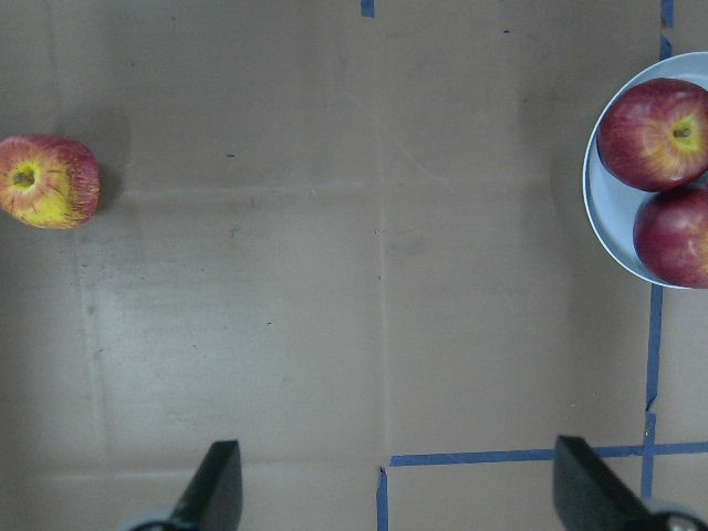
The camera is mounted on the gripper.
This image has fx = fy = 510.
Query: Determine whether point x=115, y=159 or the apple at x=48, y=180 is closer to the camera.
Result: The apple at x=48, y=180
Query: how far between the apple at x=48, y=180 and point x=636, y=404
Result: 49.8 centimeters
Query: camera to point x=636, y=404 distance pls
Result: 44.3 centimeters
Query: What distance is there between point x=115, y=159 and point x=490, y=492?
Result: 42.6 centimeters
